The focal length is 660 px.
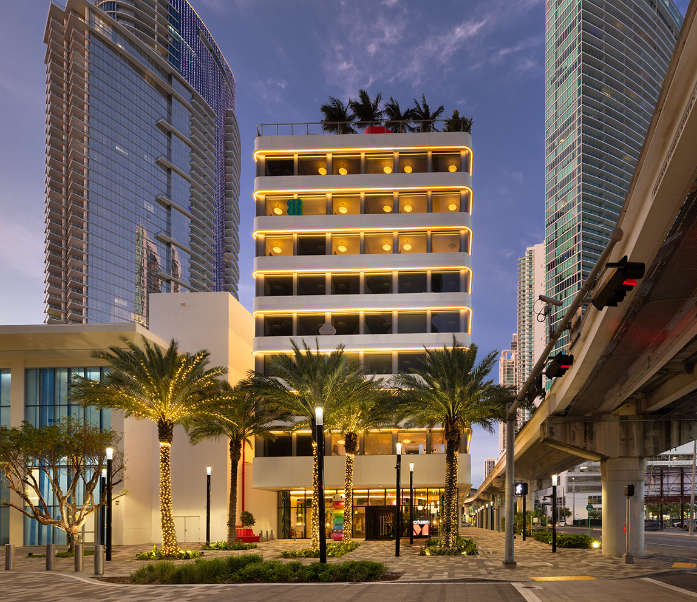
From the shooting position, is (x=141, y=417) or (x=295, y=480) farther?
(x=295, y=480)

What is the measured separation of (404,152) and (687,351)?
1539 inches

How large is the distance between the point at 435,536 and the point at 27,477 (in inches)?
1200

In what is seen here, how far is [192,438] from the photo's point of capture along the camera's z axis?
40960mm

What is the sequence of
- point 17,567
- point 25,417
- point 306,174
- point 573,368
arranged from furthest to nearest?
point 306,174 → point 25,417 → point 17,567 → point 573,368

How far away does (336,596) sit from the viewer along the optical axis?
18734mm

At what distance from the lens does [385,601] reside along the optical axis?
1755cm

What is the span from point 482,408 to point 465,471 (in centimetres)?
1872

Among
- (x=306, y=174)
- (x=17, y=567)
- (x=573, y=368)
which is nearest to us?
(x=573, y=368)

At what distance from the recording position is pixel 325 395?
34030mm

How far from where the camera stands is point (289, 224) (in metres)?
54.6

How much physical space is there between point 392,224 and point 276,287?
10931 millimetres

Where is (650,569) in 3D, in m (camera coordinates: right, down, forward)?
(12.00, 10.67, 26.11)

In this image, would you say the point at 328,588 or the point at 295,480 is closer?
the point at 328,588

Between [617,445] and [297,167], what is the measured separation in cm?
3491

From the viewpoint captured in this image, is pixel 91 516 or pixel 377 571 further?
pixel 91 516

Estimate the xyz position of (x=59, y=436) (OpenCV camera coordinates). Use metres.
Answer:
(-16.86, 7.89, 38.64)

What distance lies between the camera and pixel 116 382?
3355 centimetres

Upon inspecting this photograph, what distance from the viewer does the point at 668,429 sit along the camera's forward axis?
31531 mm

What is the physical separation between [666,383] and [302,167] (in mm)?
37669

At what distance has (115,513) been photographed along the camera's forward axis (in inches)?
1864

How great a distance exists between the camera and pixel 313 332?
53610 millimetres

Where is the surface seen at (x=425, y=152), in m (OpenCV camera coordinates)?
(6.46, -12.48, 55.45)
